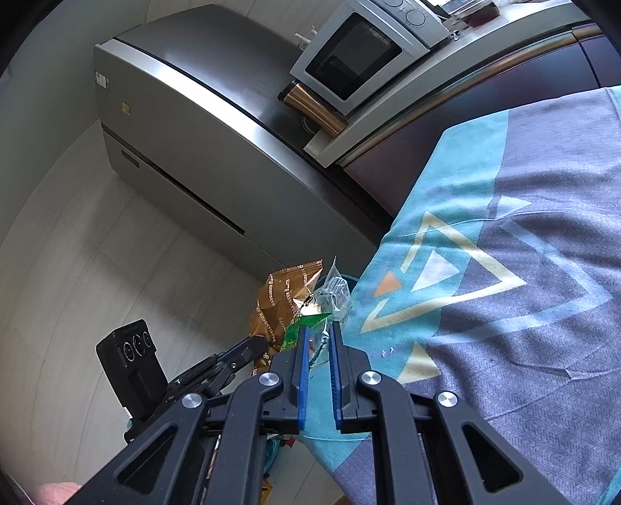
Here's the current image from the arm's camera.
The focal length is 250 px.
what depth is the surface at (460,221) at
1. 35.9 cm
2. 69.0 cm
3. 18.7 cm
3.
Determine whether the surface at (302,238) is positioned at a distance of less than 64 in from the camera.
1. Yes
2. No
1.
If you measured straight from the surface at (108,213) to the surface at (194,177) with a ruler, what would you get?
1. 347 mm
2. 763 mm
2.
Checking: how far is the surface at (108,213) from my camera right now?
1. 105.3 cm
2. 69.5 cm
1.
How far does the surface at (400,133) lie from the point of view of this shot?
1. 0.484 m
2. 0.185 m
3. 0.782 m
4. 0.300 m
1.
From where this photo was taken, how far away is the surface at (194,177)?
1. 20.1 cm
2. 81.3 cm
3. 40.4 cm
2.
